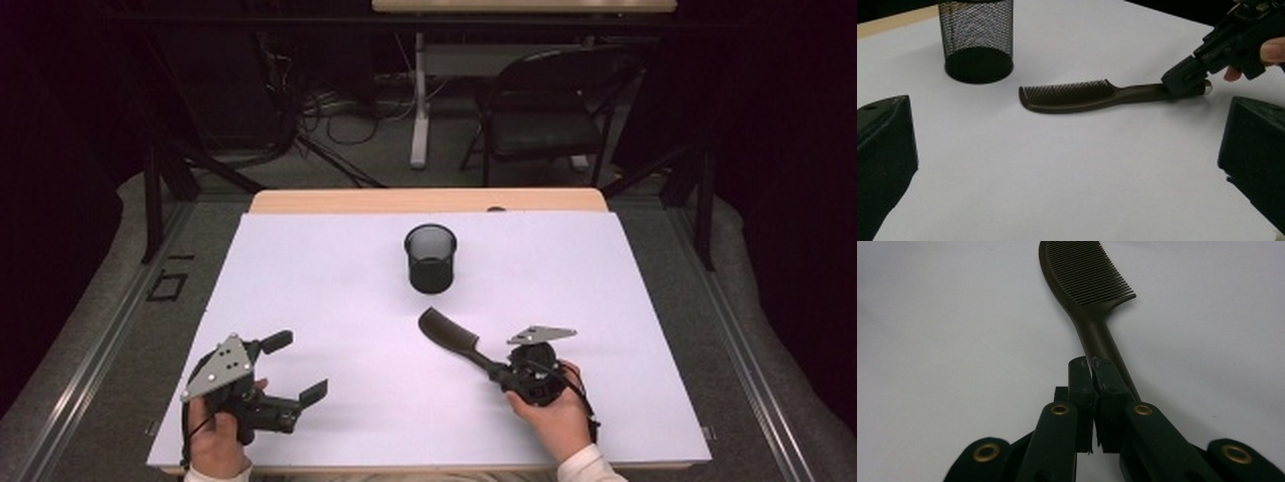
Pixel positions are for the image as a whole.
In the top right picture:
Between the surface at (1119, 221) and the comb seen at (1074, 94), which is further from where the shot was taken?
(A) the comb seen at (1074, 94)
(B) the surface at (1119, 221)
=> A
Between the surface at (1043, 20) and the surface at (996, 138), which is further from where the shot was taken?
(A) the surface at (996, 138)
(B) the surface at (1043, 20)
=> B
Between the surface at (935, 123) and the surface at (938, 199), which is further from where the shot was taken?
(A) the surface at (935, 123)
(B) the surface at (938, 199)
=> A
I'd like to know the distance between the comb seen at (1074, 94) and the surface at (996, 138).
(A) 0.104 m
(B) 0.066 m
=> A
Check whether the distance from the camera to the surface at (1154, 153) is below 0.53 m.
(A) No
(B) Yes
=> B
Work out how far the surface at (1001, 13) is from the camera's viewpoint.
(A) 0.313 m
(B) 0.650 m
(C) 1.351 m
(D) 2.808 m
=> A
